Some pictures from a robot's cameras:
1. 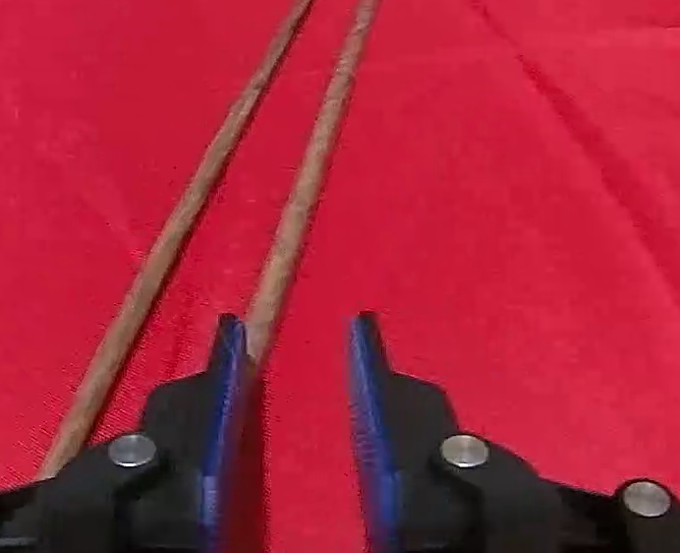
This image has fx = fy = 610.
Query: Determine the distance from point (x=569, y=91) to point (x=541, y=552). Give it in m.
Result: 0.19 meters
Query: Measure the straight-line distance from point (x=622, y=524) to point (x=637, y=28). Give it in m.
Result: 0.24 meters
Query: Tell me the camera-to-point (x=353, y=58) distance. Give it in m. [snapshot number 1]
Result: 0.22 meters
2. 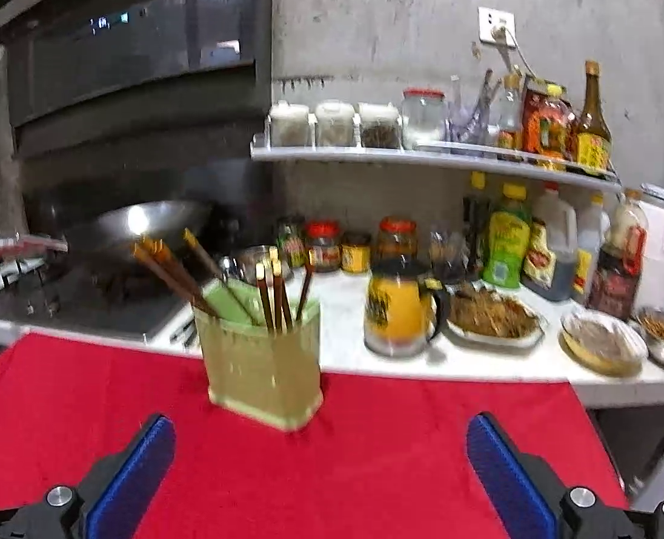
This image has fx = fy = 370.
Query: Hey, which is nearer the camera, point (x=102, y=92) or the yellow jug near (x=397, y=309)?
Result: the yellow jug near (x=397, y=309)
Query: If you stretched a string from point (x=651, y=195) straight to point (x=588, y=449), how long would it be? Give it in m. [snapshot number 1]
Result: 0.09 meters
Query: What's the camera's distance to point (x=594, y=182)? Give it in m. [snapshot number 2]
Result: 0.63 meters
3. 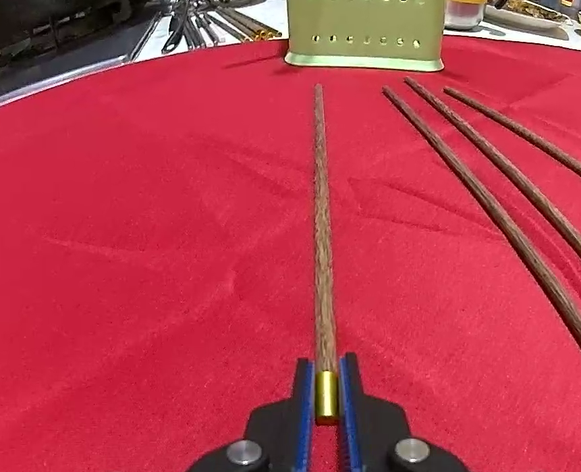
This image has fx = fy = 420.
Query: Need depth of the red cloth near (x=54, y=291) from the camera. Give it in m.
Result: 0.16 meters
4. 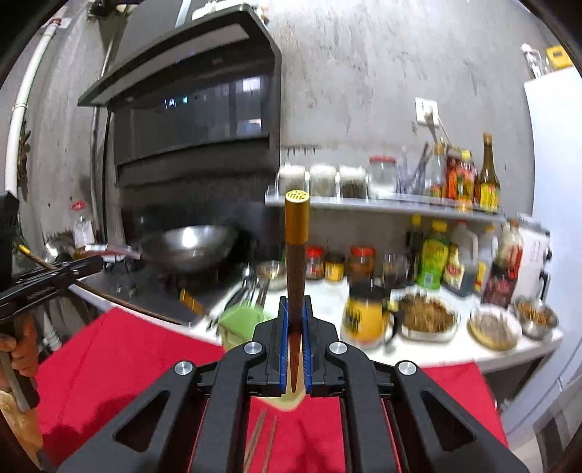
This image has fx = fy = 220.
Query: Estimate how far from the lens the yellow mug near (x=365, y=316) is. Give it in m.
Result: 0.40 meters
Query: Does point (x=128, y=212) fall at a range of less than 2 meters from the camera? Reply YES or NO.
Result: YES
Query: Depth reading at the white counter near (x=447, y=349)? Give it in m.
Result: 0.40 meters
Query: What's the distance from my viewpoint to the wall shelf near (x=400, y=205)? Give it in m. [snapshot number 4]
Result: 0.57 meters
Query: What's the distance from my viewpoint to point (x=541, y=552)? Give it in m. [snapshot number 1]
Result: 0.06 meters
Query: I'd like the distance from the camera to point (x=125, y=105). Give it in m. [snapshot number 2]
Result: 0.80 meters
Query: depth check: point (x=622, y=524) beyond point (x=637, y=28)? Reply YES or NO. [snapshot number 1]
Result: NO
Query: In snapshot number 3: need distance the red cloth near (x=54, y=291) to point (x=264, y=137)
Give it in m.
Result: 0.15 meters
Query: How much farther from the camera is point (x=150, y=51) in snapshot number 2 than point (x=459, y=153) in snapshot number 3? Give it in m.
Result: 0.50 meters
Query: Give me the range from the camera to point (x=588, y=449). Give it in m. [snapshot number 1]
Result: 0.13 meters
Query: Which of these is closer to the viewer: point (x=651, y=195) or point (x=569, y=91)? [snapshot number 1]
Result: point (x=651, y=195)
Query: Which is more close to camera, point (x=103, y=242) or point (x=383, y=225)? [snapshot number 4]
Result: point (x=383, y=225)
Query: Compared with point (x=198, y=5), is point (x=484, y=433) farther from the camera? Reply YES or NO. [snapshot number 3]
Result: NO
